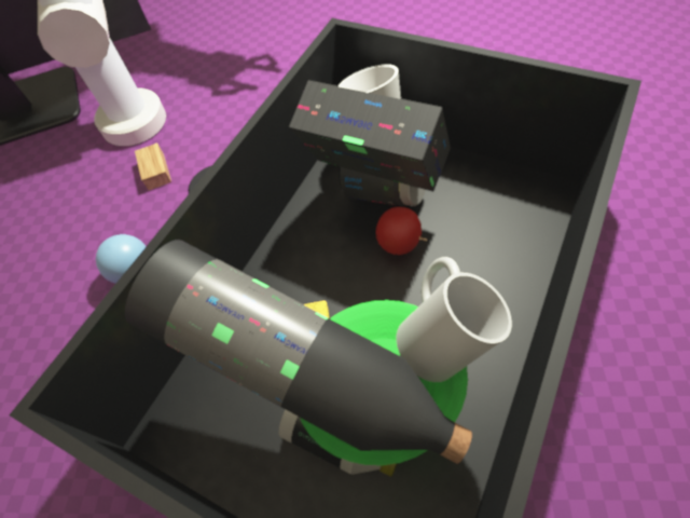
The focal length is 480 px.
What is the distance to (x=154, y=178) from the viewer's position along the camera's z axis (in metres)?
0.744

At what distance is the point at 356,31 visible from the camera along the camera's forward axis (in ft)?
2.150

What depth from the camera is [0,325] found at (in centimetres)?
65.2

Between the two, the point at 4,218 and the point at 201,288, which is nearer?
the point at 201,288

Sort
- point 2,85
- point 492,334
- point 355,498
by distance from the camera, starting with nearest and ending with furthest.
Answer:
point 492,334 < point 355,498 < point 2,85

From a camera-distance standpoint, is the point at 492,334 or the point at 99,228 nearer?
the point at 492,334

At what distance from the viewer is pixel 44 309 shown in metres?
0.659

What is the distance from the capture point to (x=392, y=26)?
0.930 m

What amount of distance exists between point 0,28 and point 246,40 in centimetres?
40.7

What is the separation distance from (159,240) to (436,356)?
0.975 feet

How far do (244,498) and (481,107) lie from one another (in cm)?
56.9

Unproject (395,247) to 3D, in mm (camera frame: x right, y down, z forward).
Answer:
(64, -14, 613)

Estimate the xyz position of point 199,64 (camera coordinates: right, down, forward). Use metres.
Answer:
(-0.279, -0.375, 0.922)

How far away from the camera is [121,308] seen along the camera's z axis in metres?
0.467

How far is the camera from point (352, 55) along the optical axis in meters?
0.691

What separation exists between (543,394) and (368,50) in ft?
1.678

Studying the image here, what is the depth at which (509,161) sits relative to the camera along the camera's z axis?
2.348 feet

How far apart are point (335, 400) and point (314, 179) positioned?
1.394 feet

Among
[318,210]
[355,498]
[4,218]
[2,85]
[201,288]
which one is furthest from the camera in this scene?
[2,85]

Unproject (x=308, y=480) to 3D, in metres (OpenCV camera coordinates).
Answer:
(-0.038, 0.236, 0.510)

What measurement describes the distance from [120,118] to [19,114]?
236mm

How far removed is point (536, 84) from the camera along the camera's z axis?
23.50 inches
